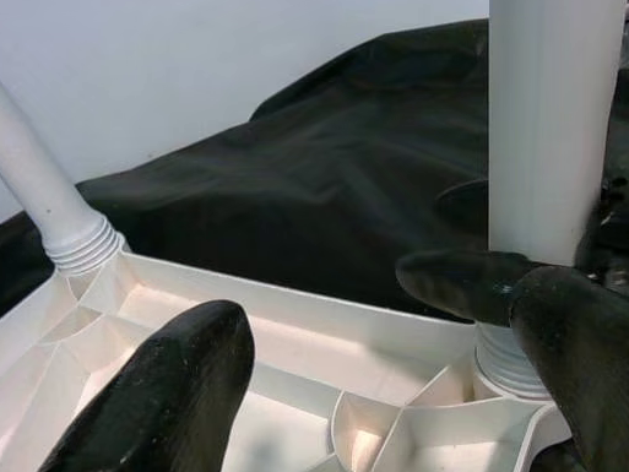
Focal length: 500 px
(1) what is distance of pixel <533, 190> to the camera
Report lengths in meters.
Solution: 0.153 meters
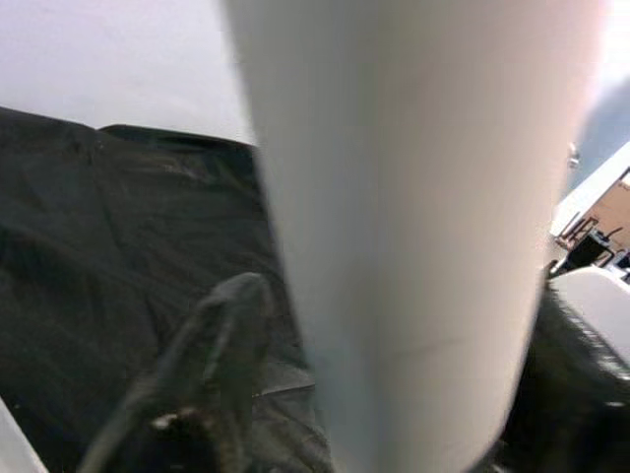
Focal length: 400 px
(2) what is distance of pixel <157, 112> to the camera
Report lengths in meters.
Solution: 0.488 meters
